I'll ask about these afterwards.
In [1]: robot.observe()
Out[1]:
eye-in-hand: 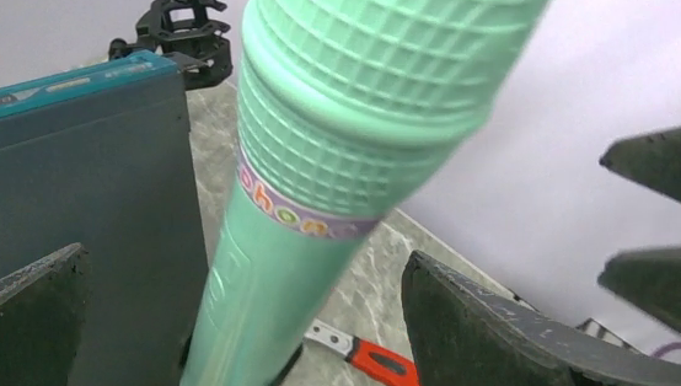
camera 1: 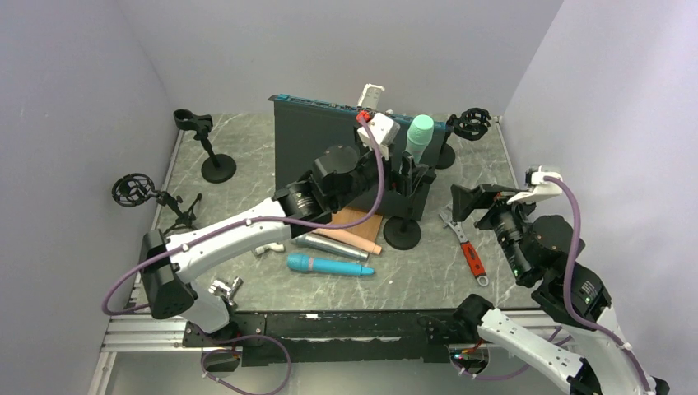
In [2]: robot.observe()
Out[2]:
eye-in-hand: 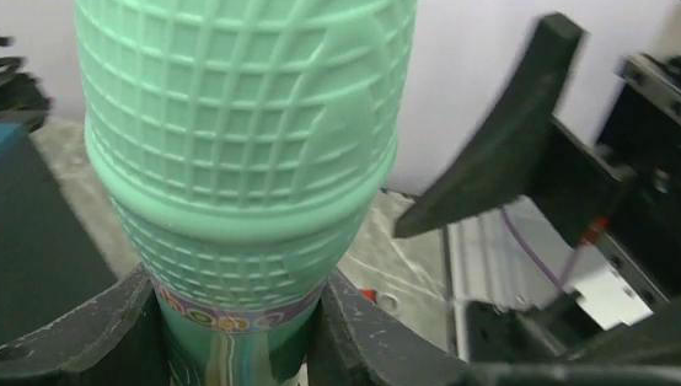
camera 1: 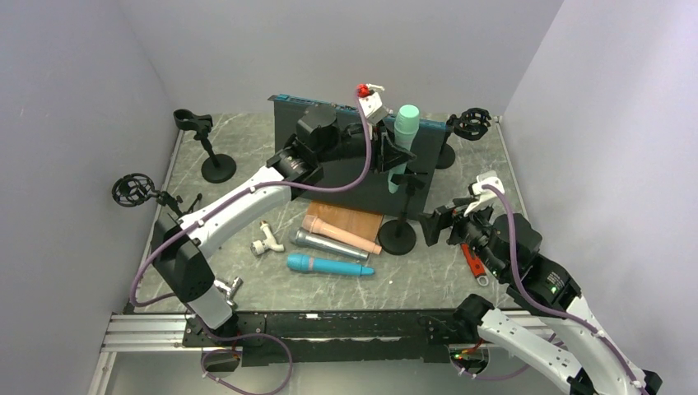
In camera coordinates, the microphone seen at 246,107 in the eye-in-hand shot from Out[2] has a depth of 6 centimetres.
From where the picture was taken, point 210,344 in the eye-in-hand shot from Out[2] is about 10 centimetres away.
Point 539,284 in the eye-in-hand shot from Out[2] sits 67 centimetres from the camera.
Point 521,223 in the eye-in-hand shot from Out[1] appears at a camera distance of 66 centimetres.
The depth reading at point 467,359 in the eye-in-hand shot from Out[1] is 11 centimetres.
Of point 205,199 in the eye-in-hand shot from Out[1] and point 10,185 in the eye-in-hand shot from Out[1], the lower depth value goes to point 10,185 in the eye-in-hand shot from Out[1].
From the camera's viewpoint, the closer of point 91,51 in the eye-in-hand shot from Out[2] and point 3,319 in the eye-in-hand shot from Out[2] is point 91,51 in the eye-in-hand shot from Out[2].
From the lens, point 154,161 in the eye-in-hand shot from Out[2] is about 6 centimetres away.
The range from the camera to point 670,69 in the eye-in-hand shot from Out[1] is 50 centimetres.
